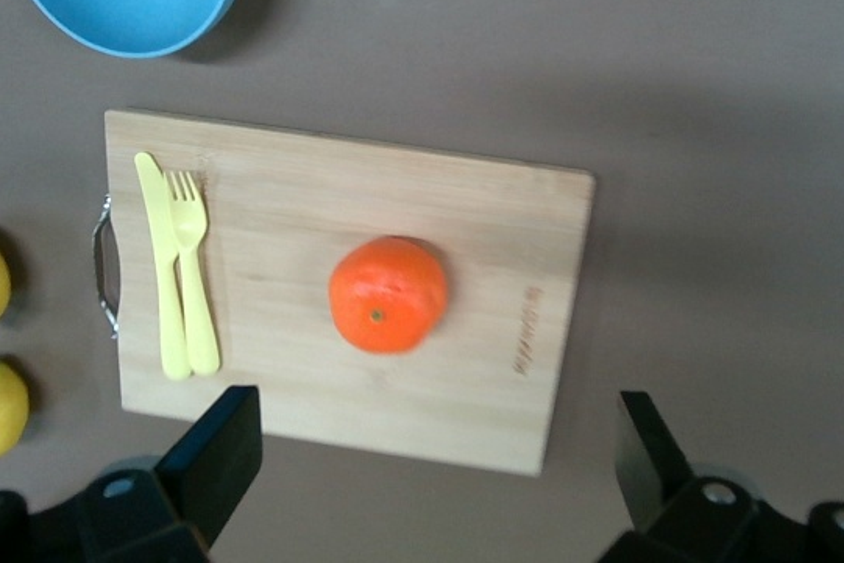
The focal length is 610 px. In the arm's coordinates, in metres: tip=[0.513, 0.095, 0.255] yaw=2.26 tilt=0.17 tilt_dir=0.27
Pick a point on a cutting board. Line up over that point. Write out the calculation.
Cutting board: at (294, 197)
Spot straight below the gripper: (487, 199)
Offset right in the picture: about -0.132 m
Offset up in the picture: about 0.001 m
Picture right, in the arm's axes = (cos(yaw), sin(yaw)) = (cos(2.26), sin(2.26)) = (-0.636, 0.772)
Picture up, in the arm's axes = (-sin(yaw), cos(yaw)) = (-0.772, -0.636)
Move = offset right * picture right + offset up * picture up = -0.132 * (-0.636, 0.772) + 0.001 * (-0.772, -0.636) = (0.083, -0.103) m
Goal = tip + move = (0.513, 0.095) + (0.083, -0.103) = (0.596, -0.008) m
Distance to move = sqrt(0.083^2 + (-0.103)^2) = 0.132 m
Already lined up (within 0.02 m)? 0.132 >= 0.02, so no
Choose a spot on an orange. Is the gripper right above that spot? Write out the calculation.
Orange: at (387, 289)
Spot straight below the gripper: (487, 199)
Offset right in the picture: about -0.059 m
Offset up in the picture: about -0.043 m
Picture right, in the arm's axes = (cos(yaw), sin(yaw)) = (cos(2.26), sin(2.26)) = (-0.636, 0.772)
Picture up, in the arm's axes = (-sin(yaw), cos(yaw)) = (-0.772, -0.636)
Move = offset right * picture right + offset up * picture up = -0.059 * (-0.636, 0.772) + (-0.043) * (-0.772, -0.636) = (0.071, -0.018) m
Goal = tip + move = (0.513, 0.095) + (0.071, -0.018) = (0.584, 0.077) m
Distance to move = sqrt(0.071^2 + (-0.018)^2) = 0.073 m
Lined up (within 0.02 m)? 0.073 >= 0.02, so no
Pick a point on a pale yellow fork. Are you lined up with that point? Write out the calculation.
Pale yellow fork: at (189, 220)
Spot straight below the gripper: (487, 199)
Offset right in the picture: about -0.207 m
Offset up in the picture: about -0.015 m
Picture right, in the arm's axes = (cos(yaw), sin(yaw)) = (cos(2.26), sin(2.26)) = (-0.636, 0.772)
Picture up, in the arm's axes = (-sin(yaw), cos(yaw)) = (-0.772, -0.636)
Move = offset right * picture right + offset up * picture up = -0.207 * (-0.636, 0.772) + (-0.015) * (-0.772, -0.636) = (0.143, -0.150) m
Goal = tip + move = (0.513, 0.095) + (0.143, -0.150) = (0.656, -0.055) m
Distance to move = sqrt(0.143^2 + (-0.150)^2) = 0.207 m
Lined up (within 0.02 m)? 0.207 >= 0.02, so no
